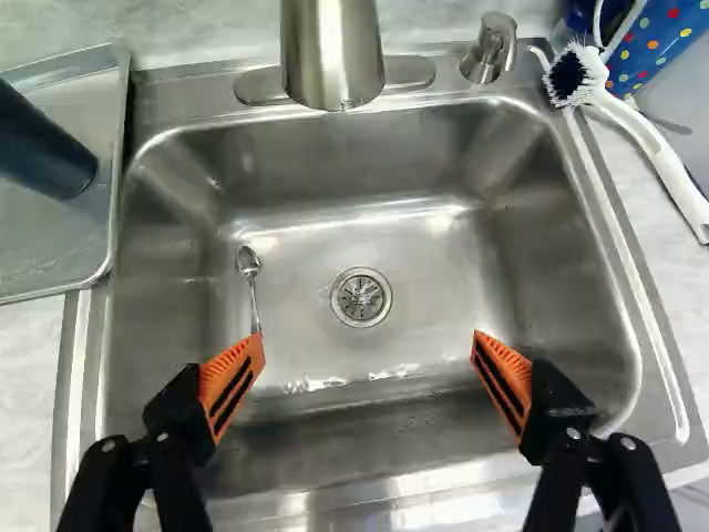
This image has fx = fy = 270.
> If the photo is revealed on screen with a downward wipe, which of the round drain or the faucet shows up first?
The faucet
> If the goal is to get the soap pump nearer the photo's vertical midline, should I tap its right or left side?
Right
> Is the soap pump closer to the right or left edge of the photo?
Right
